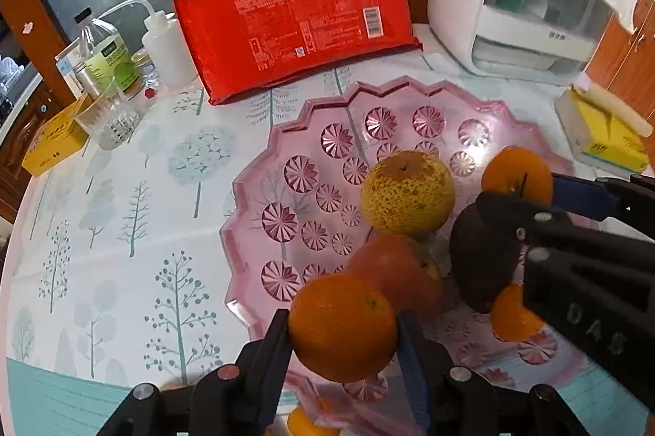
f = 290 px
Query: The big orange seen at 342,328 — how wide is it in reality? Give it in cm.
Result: 4.1 cm
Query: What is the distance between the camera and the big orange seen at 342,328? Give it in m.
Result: 0.102 m
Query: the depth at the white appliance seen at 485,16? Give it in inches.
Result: 8.9 in
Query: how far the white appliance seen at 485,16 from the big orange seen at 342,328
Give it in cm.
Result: 35.5 cm
